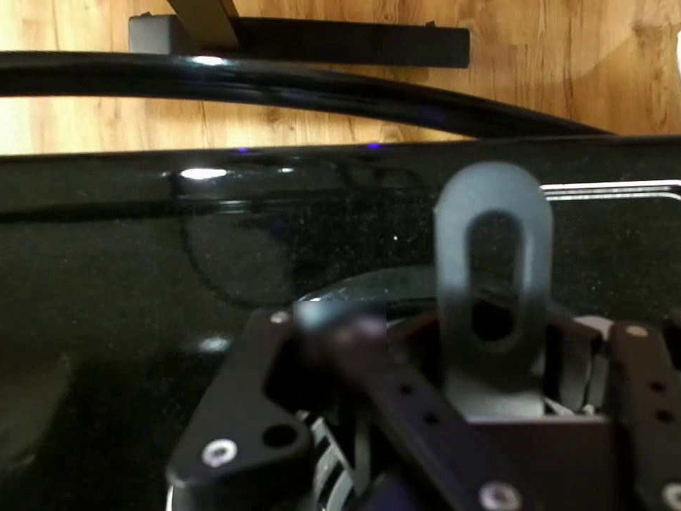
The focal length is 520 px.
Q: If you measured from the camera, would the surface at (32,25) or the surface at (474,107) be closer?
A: the surface at (474,107)
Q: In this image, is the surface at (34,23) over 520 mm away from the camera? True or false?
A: true
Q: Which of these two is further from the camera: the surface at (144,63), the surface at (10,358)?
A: the surface at (144,63)
